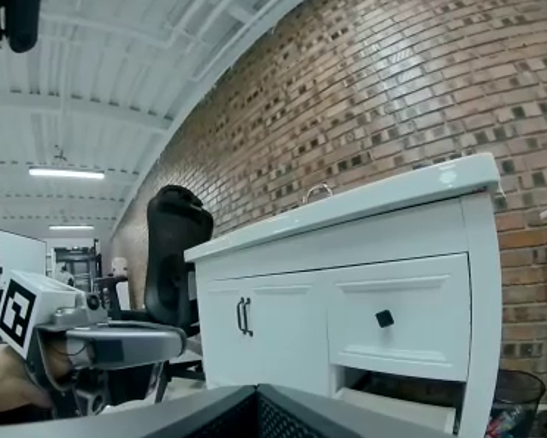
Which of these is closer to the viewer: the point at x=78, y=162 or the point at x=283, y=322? the point at x=283, y=322
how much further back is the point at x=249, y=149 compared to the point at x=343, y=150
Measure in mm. roughly 472 mm
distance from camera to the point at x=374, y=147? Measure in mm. roughly 898 mm
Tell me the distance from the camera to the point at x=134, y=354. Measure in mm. roughly 140 mm
